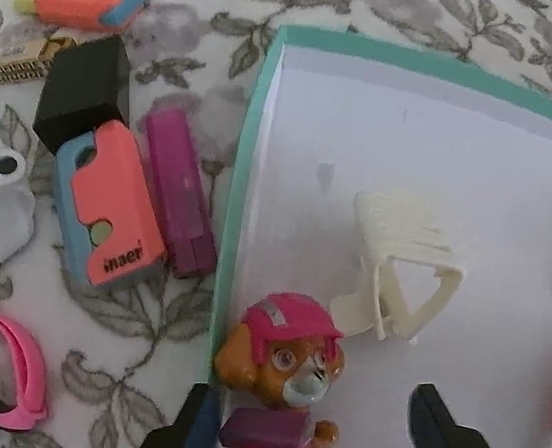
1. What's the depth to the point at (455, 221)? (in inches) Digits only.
7.0
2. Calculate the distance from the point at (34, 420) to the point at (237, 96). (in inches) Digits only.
6.9
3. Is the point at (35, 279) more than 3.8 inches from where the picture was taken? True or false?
True.
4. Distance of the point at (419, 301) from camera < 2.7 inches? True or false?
False.
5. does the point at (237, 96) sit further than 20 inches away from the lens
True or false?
False.
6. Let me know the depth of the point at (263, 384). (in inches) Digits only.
4.6
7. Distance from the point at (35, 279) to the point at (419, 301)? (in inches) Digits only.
6.8
